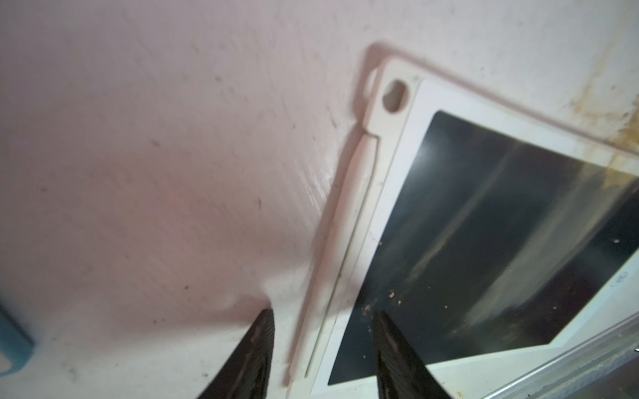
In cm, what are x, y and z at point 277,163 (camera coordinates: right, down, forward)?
(-1.3, -1.1, 7.1)

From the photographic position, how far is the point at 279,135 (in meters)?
0.067

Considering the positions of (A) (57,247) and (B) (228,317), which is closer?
(A) (57,247)

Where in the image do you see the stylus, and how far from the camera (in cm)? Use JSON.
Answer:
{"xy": [347, 214], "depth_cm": 8.6}

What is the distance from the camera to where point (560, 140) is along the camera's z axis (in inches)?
3.70

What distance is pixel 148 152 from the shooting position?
0.199 ft

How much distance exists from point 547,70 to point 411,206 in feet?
0.210

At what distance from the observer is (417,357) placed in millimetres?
66

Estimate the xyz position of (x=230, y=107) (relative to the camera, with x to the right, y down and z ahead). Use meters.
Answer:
(-0.024, -0.023, 0.060)

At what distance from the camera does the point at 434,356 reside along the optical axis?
0.152 metres

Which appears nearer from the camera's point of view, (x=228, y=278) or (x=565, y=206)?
(x=228, y=278)

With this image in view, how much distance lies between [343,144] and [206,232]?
52 mm

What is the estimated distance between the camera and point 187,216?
71 millimetres

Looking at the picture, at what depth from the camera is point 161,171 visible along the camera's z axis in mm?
63

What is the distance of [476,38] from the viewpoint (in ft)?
0.222

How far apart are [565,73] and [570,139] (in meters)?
0.029

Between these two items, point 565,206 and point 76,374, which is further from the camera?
point 565,206

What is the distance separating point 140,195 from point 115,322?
0.163 feet
